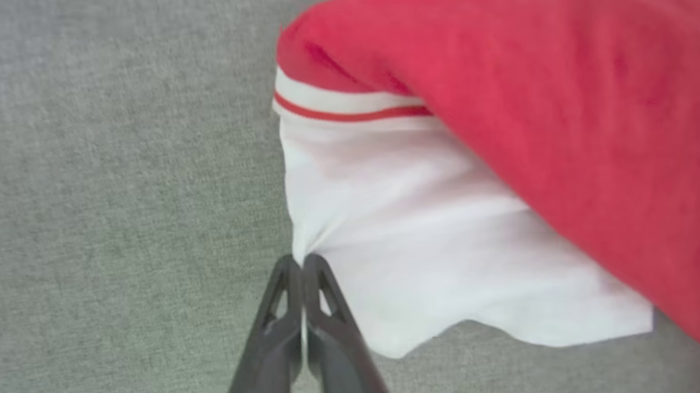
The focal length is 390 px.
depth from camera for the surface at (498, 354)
Roughly 14.4 cm from the viewpoint.
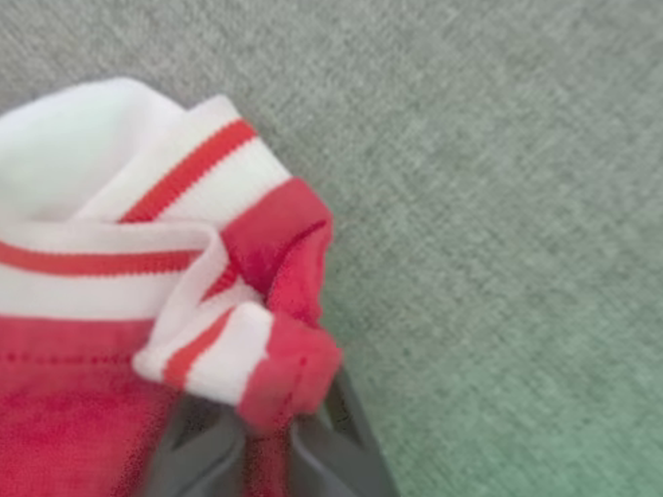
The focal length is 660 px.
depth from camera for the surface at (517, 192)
Roughly 9.7 cm from the viewpoint.
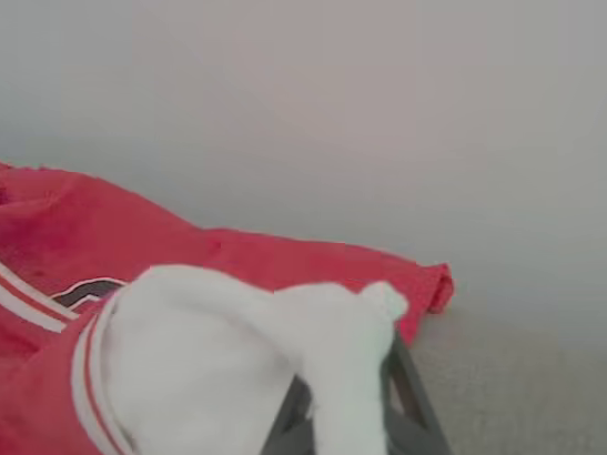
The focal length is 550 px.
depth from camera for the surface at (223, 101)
Roughly 36.9 cm from the viewpoint.
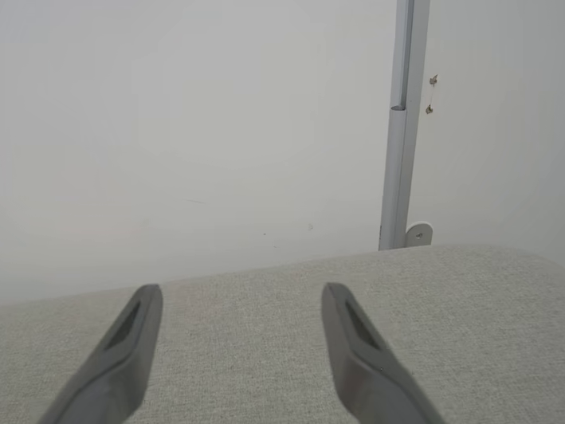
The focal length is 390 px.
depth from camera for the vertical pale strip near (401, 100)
Roughly 56.1 cm from the viewpoint.
